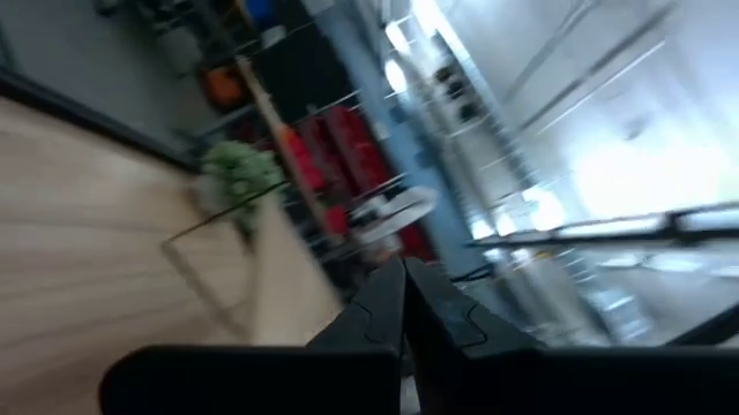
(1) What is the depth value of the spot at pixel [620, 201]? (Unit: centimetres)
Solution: Roughly 278.3 cm
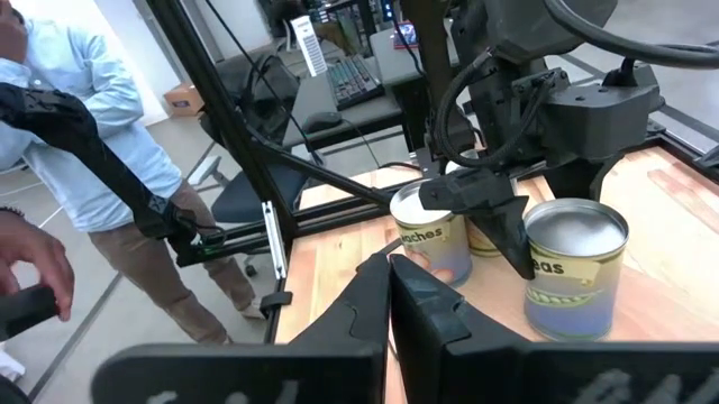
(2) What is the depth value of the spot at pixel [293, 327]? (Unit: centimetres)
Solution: Roughly 59.5 cm
